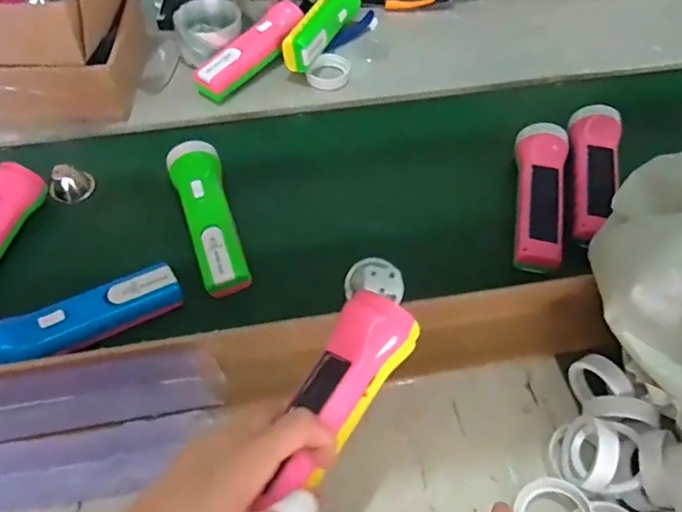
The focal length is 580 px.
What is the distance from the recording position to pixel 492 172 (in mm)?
691

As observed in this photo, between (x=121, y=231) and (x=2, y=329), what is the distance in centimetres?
28.0

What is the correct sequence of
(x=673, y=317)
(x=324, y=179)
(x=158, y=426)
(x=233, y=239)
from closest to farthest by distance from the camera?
(x=673, y=317), (x=158, y=426), (x=233, y=239), (x=324, y=179)

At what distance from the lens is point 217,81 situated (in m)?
0.669

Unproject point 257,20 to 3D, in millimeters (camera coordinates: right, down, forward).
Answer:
(-108, -300, 744)

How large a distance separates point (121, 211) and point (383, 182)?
0.325 metres

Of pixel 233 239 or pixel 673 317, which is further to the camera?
pixel 233 239

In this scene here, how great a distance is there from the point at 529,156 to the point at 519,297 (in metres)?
0.177

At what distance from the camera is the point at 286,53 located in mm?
692

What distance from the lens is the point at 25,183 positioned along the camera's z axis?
557 millimetres

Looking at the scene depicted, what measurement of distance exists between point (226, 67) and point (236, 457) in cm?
50.3

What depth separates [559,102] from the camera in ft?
2.392

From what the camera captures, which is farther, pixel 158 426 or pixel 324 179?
pixel 324 179

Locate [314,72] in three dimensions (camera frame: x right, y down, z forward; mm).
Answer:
(-34, -228, 725)

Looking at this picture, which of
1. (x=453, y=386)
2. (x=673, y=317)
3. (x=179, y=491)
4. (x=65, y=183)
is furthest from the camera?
(x=65, y=183)

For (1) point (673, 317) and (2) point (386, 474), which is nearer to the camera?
(1) point (673, 317)

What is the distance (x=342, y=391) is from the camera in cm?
35.0

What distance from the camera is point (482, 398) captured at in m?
0.487

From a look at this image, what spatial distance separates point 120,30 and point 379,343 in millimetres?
511

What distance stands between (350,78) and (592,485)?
0.527 metres

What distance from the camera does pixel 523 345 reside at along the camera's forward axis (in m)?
0.523

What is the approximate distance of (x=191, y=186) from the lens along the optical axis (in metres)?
0.563

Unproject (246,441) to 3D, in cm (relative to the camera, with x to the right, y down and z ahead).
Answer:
(-5.2, 10.2, 31.3)
